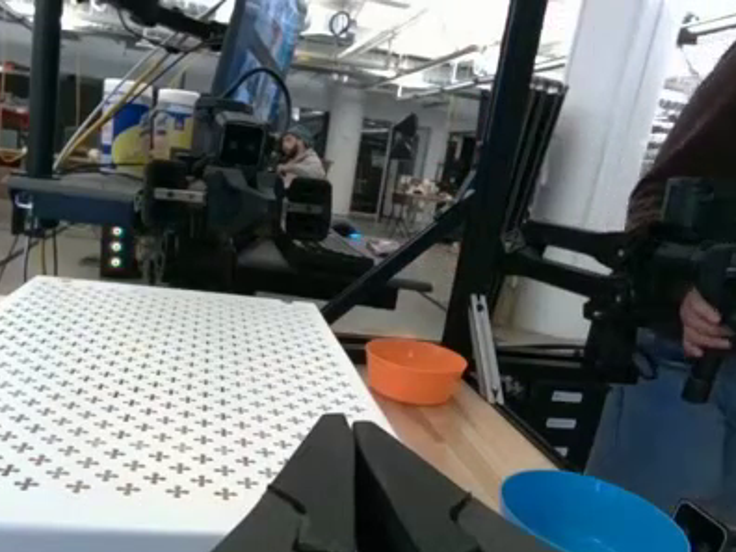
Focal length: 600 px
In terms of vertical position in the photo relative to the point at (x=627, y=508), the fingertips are further up.
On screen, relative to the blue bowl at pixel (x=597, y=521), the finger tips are higher.
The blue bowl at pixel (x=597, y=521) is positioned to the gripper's right.
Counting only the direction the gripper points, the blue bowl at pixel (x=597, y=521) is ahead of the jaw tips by 11 in.
